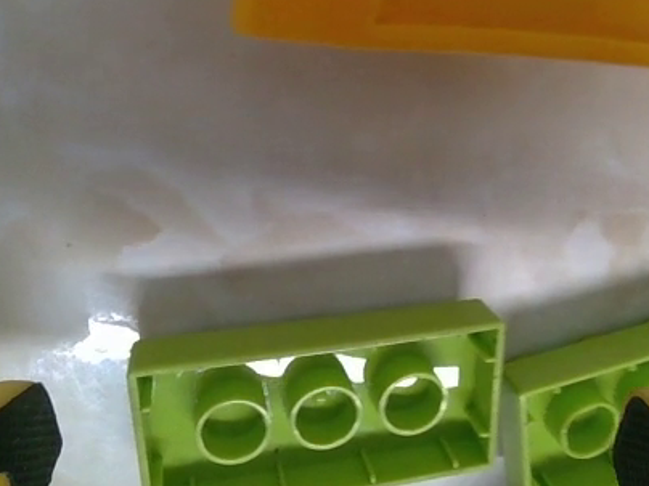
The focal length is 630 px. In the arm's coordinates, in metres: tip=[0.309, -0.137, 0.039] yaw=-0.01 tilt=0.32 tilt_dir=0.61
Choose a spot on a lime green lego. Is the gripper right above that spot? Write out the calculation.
Lime green lego: at (254, 417)
Spot straight below the gripper: (311, 365)
Offset right in the image ≈ -0.010 m
Offset up in the image ≈ -0.011 m
Image right, in the arm's axes = (cos(yaw), sin(yaw)) = (cos(-0.01), sin(-0.01)) = (1.000, -0.010)
Image up, in the arm's axes = (-sin(yaw), cos(yaw)) = (0.010, 1.000)
Move = offset right * image right + offset up * image up = -0.010 * (1.000, -0.010) + (-0.011) * (0.010, 1.000) = (-0.010, -0.011) m
New position = tip + move = (0.309, -0.137) + (-0.010, -0.011) = (0.299, -0.148) m
Distance to move = sqrt((-0.010)^2 + (-0.011)^2) = 0.015 m
Lined up (within 0.02 m)? 0.015 < 0.02, so yes
